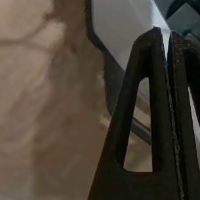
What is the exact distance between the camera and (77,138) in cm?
92.6

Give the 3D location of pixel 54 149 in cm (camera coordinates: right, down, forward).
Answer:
(-9.6, 10.4, 93.8)

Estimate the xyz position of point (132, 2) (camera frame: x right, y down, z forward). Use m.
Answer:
(0.040, -0.121, 0.516)

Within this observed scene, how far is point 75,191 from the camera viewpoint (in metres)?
1.012

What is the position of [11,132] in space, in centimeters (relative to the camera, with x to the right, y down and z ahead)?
(-18.0, 6.5, 90.3)

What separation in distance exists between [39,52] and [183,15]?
1.089 feet

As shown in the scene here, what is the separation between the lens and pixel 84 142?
932 millimetres

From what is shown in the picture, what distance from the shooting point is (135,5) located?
1.699 feet

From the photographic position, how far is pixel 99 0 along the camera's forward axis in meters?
0.516

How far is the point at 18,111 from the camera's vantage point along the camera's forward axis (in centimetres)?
87.2

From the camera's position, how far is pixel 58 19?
2.520ft

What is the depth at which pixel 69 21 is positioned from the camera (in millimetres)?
771

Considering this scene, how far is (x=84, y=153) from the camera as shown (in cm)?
95.1
